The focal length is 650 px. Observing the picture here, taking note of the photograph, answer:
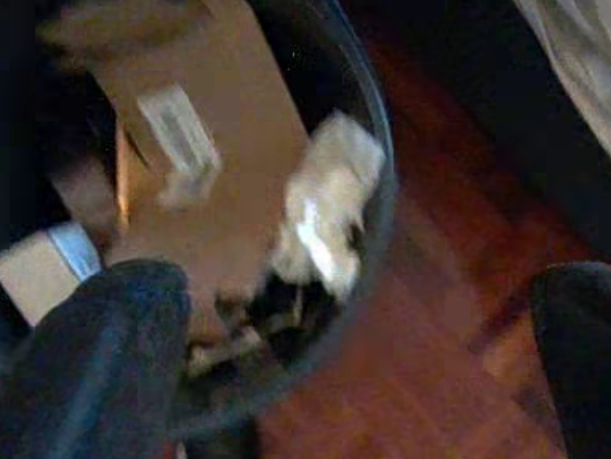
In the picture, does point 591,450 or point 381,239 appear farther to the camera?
point 381,239

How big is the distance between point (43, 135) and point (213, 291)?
0.645 feet

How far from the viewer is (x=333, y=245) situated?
0.381 meters

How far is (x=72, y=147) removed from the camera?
0.522 metres

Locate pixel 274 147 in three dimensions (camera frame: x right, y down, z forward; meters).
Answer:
(-0.022, -0.057, 0.455)

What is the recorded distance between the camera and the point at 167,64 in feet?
1.538

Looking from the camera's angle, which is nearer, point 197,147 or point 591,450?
point 591,450

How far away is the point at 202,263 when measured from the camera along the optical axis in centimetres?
42.8

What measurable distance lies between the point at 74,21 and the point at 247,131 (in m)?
0.134

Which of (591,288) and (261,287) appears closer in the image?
(591,288)

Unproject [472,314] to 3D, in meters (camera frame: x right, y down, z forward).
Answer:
(0.173, 0.088, 0.656)

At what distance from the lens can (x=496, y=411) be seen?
0.652 metres

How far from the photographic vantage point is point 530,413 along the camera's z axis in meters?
0.654

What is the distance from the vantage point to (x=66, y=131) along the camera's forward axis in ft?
1.694

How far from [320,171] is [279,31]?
97mm

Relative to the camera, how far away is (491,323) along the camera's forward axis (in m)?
0.656

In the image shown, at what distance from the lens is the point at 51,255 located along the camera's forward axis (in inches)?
16.80

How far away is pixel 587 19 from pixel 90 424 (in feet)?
1.344

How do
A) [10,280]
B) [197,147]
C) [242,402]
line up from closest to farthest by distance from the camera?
[242,402] < [10,280] < [197,147]

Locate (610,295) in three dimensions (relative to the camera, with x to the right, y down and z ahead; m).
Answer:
(0.039, 0.008, 0.079)

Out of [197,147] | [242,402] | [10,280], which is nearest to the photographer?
[242,402]

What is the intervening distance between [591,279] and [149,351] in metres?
0.059

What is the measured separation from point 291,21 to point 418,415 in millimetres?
422
